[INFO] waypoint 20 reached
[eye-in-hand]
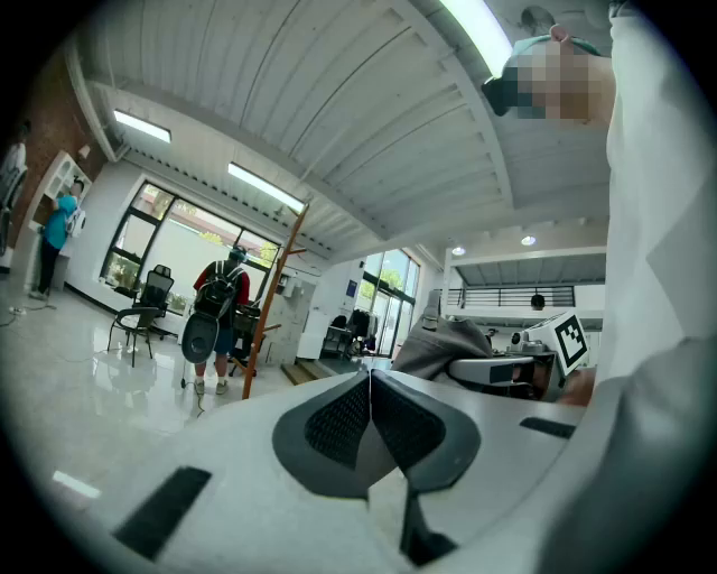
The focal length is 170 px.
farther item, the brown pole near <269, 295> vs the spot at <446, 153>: The spot at <446, 153>
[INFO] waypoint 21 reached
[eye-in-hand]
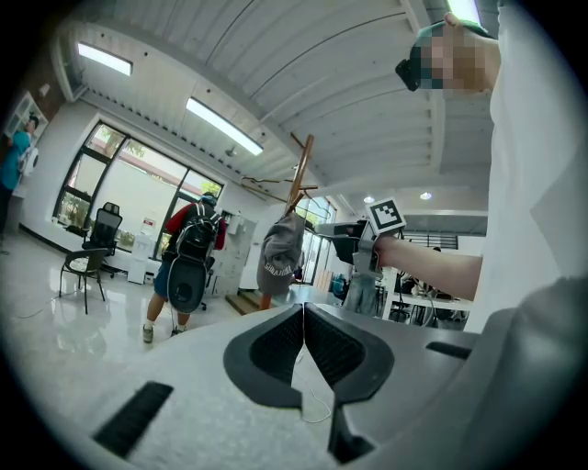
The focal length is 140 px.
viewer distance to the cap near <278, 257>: 0.48 m
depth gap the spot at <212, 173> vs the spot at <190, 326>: 1.62 m
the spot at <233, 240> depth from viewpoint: 2.93 m
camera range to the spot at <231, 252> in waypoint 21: 2.90 m
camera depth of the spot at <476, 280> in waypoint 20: 1.64 m
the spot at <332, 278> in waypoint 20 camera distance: 4.69 m
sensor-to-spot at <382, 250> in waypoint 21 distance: 0.27 m
